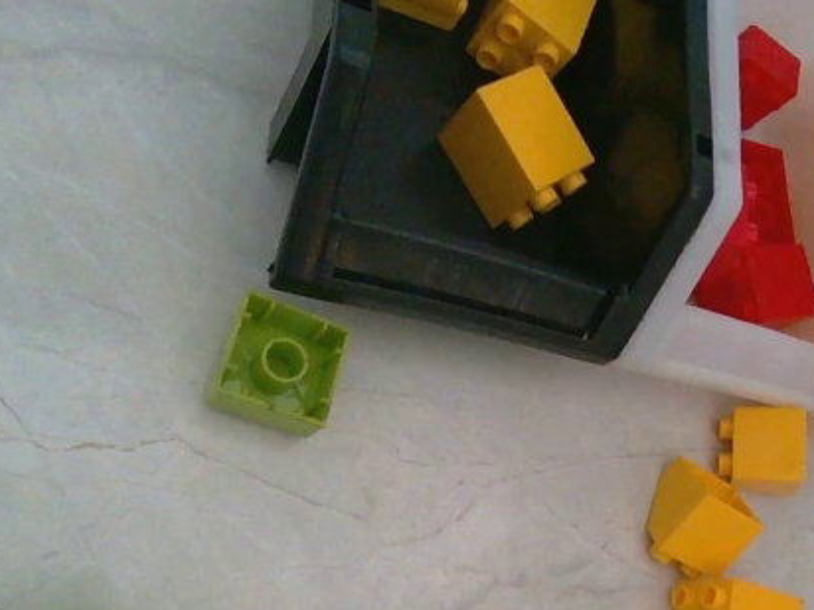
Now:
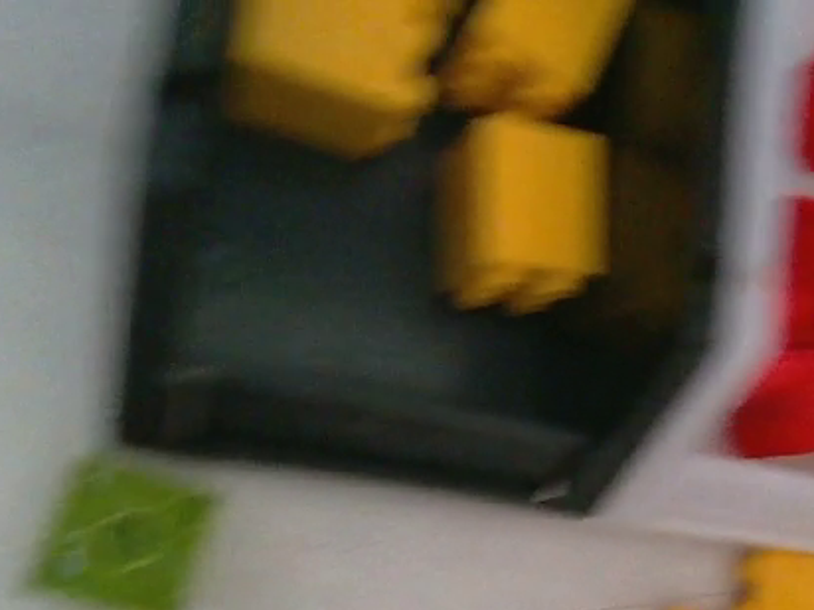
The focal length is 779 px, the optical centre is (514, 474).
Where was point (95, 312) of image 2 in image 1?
[231, 206]
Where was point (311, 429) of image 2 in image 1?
[420, 271]
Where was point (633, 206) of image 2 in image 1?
[629, 123]
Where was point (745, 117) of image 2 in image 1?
[710, 47]
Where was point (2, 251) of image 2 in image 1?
[162, 156]
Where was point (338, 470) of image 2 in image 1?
[437, 309]
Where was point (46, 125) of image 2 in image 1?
[187, 65]
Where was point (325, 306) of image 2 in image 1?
[397, 210]
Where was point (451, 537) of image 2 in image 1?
[502, 393]
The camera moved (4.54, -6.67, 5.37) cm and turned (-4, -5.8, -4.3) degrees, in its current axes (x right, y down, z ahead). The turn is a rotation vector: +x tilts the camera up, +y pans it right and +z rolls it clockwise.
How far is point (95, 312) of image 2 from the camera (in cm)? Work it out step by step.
In image 1: (231, 206)
Lens distortion: small
Without the rotation = (231, 206) rotated by (4, 5.8, 4.3) degrees = (333, 135)
Shift in x = 333 - 95 = 238 px
Pixels from centre = 333 - 514 = -181 px
Depth = (focal length × move right - pixels from centre × move ahead) / shift = (779 × 4.54 - (-181) × 5.37) / 238 = (3536.66 - (-971.97)) / 238 = 4508.63 / 238 = 18.9 cm
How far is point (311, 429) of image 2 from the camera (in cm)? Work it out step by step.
In image 1: (420, 271)
Lens distortion: small
Without the rotation = (420, 271) rotated by (4, 5.8, 4.3) degrees = (516, 210)
Shift in y = 210 - 429 = -219 px
Pixels from centre = 210 - 474 = -264 px
Depth = (focal length × move down - pixels from centre × move ahead) / shift = (779 × (-6.67) - (-264) × 5.37) / (-219) = (-5195.93 - (-1417.68)) / (-219) = -3778.25 / (-219) = 17.3 cm
